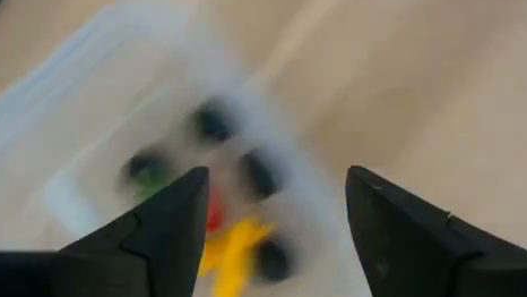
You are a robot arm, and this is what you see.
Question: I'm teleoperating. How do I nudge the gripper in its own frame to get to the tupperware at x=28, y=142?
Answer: Left 14.1 cm; down 3.1 cm; forward 10.4 cm.

